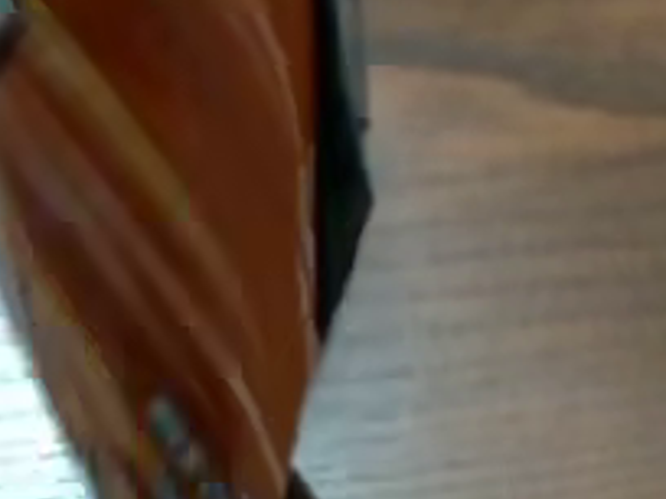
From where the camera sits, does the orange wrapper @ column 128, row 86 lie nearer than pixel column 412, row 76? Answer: Yes
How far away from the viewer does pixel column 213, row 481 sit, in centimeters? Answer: 8.1
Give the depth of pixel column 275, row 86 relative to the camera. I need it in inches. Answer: 3.4
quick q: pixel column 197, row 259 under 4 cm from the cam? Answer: No
